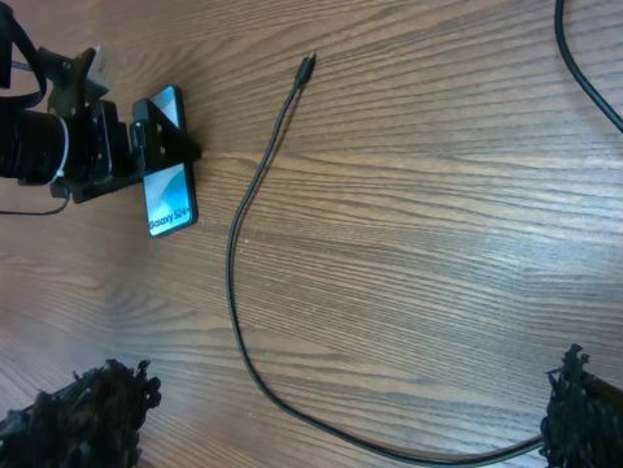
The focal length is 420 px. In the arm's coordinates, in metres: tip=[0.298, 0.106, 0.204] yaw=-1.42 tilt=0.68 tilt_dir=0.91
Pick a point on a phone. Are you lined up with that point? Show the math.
Phone: pixel (170, 182)
Where the gripper would land if it went straight down: (508, 297)
Offset right in the image ~ -0.338 m
Offset up in the image ~ 0.102 m
Image right, in the arm's axes = (cos(yaw), sin(yaw)) = (cos(-1.42), sin(-1.42)) = (0.150, -0.989)
Image up, in the arm's axes = (-sin(yaw), cos(yaw)) = (0.989, 0.150)
Move = offset right * image right + offset up * image up = -0.338 * (0.150, -0.989) + 0.102 * (0.989, 0.150) = (0.050, 0.350) m
Goal = tip + move = (0.298, 0.106) + (0.050, 0.350) = (0.348, 0.456) m
Length of the move = sqrt(0.050**2 + 0.350**2) = 0.354 m
Lined up (within 0.02 m)? 0.354 >= 0.02, so no
